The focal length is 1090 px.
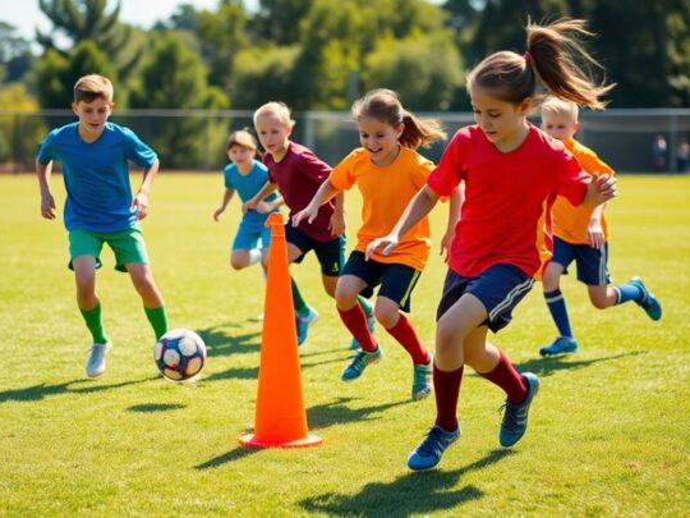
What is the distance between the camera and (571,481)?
4.61 metres

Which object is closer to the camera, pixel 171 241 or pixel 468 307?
pixel 468 307

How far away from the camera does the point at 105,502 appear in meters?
4.25

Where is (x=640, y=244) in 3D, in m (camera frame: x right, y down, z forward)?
(4.36, -0.21, 16.19)

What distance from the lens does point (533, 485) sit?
15.0 feet

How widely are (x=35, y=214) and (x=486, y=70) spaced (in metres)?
18.8

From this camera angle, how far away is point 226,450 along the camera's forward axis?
507 cm

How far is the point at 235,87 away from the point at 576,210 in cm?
5650

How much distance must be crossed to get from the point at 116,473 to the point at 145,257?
8.70ft

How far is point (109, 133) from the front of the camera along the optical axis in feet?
23.2

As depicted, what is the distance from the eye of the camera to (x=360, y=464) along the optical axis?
16.0 feet

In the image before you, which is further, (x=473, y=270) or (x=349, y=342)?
(x=349, y=342)

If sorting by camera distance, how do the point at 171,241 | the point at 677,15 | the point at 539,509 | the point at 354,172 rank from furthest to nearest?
the point at 677,15 → the point at 171,241 → the point at 354,172 → the point at 539,509

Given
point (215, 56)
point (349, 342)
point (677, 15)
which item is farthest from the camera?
point (215, 56)

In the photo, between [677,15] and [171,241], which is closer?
[171,241]

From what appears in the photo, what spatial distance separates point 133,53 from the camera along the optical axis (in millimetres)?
67402

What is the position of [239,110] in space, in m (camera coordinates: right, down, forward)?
(-5.92, -8.32, 60.83)

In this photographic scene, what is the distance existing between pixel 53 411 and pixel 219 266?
760cm

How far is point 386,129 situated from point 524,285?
4.96 ft

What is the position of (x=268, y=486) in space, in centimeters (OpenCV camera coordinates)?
(-32, 94, 450)

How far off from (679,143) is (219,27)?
40.4 metres

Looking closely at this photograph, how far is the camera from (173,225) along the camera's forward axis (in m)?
19.6

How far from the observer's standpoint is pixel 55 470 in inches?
184
